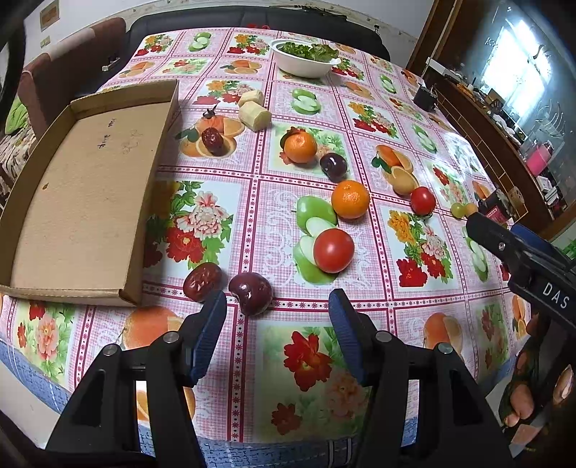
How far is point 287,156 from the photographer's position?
236mm

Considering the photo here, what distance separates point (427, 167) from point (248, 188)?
0.288 meters

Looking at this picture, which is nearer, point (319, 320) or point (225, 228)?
point (319, 320)

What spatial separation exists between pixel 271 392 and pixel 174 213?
0.530 ft

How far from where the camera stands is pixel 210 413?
10.4 centimetres

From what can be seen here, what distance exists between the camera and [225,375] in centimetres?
12.1

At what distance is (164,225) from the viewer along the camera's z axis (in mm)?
173

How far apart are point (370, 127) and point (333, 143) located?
0.343 feet

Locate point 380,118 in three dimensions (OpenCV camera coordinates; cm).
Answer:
(18.6, -21.1, 32.9)

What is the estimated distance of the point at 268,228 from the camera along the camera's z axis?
7.39 inches

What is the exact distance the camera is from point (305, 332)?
148 millimetres

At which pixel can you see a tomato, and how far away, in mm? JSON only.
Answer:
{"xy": [332, 250], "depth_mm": 158}

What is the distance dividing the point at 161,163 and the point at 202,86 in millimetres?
194

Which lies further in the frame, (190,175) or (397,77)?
(397,77)

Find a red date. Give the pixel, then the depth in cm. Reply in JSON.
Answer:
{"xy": [201, 286], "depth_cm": 14.1}

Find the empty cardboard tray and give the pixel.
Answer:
(82,195)

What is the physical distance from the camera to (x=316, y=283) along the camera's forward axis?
17.0 centimetres

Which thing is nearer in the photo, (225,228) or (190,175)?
(225,228)

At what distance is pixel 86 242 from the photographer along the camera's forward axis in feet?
0.473

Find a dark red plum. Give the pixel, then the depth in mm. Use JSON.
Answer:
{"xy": [250, 293], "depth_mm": 139}

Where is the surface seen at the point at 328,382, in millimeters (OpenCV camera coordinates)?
(36, 102, 128)
